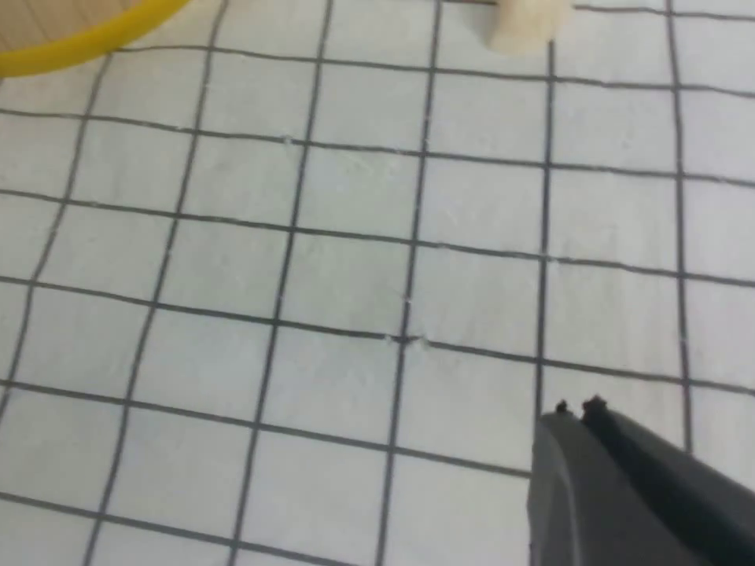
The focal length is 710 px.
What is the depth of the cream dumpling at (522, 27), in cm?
29.2
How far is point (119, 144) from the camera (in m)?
0.305
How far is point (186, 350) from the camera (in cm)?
26.8
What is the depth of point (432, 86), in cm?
30.1
